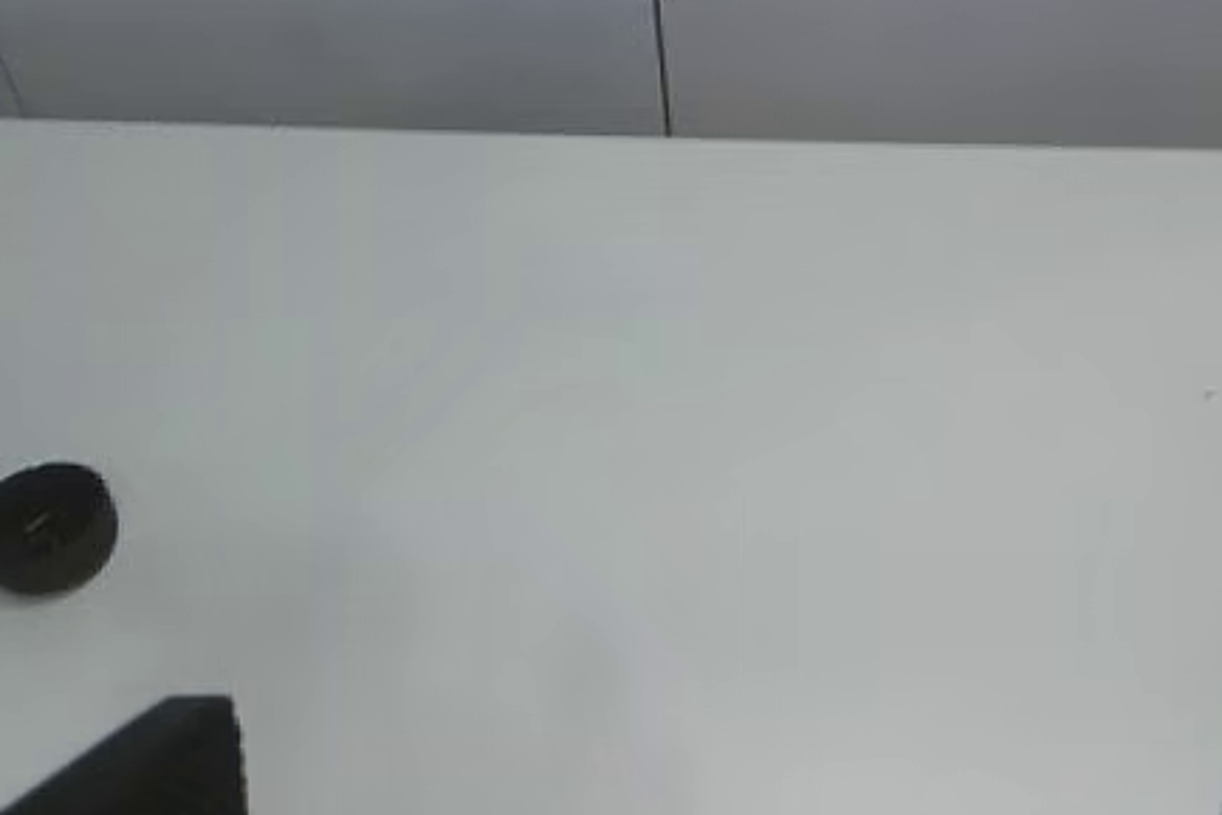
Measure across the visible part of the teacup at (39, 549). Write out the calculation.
True size ≈ 5.2 cm
Endpoints: (39, 466), (39, 596)
Size in the image = 596 - 466 = 130 px
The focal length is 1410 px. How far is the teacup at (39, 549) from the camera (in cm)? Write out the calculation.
Depth = focal length · true size / size in the image = 1410 · 5.2 / 130 = 56.4 cm
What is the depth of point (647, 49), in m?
0.795
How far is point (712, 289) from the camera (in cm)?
64.9
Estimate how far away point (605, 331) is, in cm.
63.1
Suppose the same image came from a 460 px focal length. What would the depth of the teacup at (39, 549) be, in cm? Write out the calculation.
Depth = focal length · true size / size in the image = 460 · 5.2 / 130 = 18.4 cm
